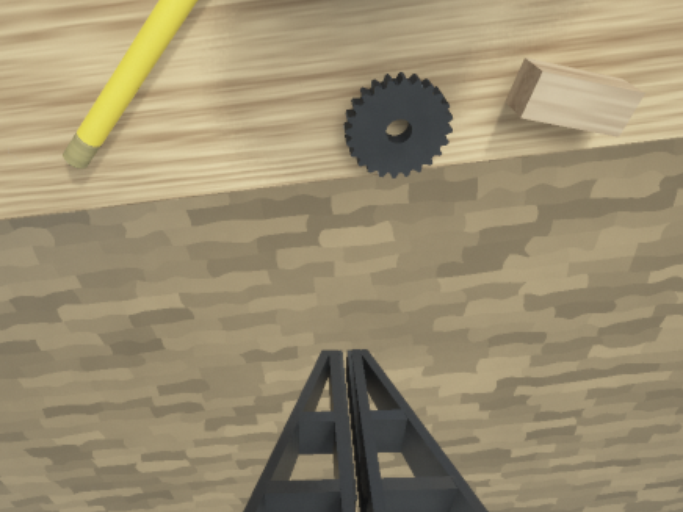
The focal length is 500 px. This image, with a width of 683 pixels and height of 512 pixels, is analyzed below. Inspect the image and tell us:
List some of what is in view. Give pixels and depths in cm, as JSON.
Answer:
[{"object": "gear", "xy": [389, 108], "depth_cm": 19.0}, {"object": "pen", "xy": [169, 13], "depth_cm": 15.7}, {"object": "block", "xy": [572, 97], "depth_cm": 18.5}]

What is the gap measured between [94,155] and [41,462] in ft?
6.352

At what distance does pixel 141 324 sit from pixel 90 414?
0.456m

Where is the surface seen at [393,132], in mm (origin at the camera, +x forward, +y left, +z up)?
(204, -21, 51)

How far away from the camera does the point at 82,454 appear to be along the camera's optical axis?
171.2cm

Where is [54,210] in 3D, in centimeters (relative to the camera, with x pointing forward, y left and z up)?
(21.2, 12.7, 2.0)

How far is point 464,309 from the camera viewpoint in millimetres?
1426

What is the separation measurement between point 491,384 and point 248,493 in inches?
39.72

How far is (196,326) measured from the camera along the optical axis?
54.20 inches

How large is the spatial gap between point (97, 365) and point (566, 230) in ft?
4.364

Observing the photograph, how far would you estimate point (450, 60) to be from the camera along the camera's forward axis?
0.188m

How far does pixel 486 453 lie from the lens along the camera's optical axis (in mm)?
1906

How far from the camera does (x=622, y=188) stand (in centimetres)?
121.5

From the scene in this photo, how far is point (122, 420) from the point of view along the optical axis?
1.612 meters

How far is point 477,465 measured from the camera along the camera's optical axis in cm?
195.5
